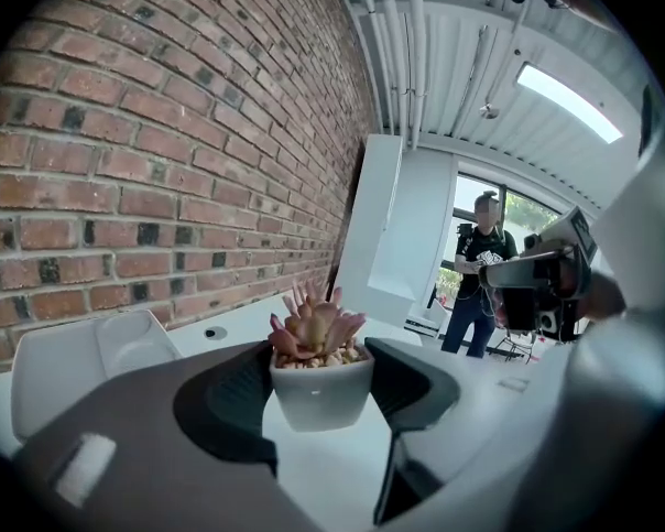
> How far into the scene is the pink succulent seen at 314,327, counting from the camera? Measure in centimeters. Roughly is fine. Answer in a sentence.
The distance between the lens and the pink succulent seen at 314,327 is 8 centimeters.
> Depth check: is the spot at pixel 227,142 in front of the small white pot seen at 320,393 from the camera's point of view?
no
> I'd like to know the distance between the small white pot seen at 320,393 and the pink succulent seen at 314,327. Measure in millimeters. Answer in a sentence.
The real-world distance between the small white pot seen at 320,393 and the pink succulent seen at 314,327 is approximately 34 millimeters.
